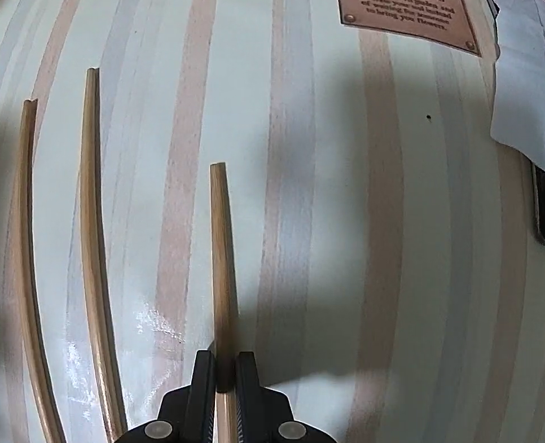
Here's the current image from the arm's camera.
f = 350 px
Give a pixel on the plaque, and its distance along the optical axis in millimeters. (406,7), 145 mm
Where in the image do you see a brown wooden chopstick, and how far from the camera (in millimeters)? (222,257), 129 mm
